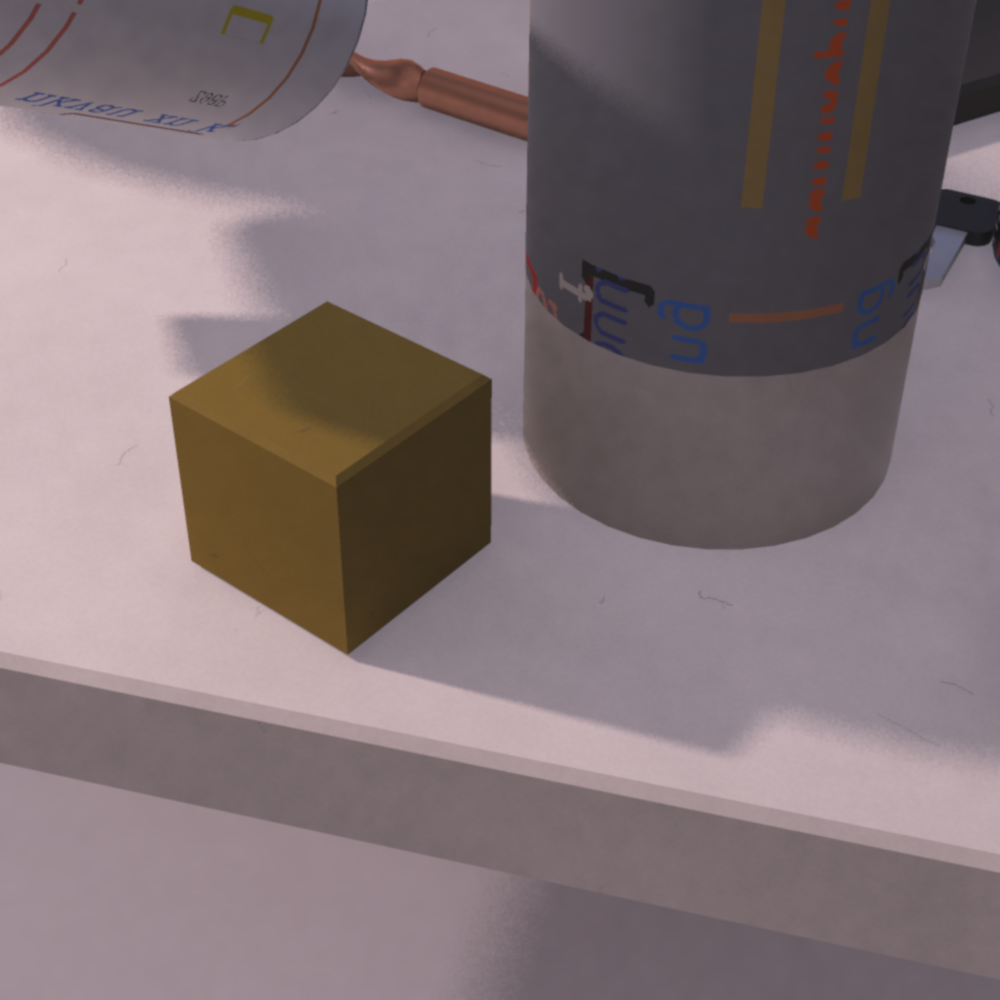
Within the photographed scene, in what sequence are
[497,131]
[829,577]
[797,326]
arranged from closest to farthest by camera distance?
[797,326] → [829,577] → [497,131]

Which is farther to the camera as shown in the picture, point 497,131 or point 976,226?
point 497,131

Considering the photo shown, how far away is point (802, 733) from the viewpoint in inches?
11.54

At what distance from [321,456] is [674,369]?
66 mm

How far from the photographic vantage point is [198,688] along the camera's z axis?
0.30m

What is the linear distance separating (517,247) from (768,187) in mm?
142

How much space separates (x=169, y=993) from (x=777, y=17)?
1.15 metres

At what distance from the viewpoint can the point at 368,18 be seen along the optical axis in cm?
52.2

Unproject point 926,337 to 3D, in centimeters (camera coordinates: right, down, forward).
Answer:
(9.5, -3.6, 38.8)

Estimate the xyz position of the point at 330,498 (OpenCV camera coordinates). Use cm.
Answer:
(-2.8, 0.0, 28.5)

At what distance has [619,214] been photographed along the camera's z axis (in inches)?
11.56

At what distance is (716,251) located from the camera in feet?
0.95

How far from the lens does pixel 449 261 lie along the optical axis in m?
0.41

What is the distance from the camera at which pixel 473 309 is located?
1.298 feet

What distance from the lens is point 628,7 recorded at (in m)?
0.27

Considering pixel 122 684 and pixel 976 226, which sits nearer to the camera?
pixel 122 684

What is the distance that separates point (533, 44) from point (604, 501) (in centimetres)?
8.7
